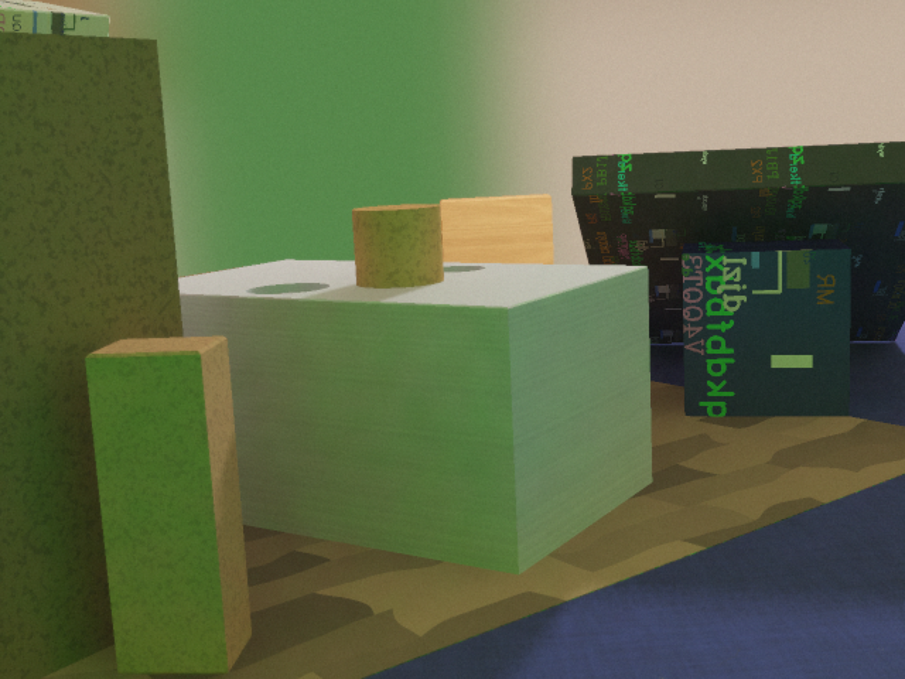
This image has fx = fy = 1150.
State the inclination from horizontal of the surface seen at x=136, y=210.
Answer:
90°
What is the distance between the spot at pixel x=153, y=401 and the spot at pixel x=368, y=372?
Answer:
0.09 m
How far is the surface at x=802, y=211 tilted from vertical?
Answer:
61°
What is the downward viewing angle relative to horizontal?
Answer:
10°
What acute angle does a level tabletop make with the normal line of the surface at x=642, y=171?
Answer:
29°
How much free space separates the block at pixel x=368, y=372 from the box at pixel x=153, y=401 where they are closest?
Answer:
0.07 m
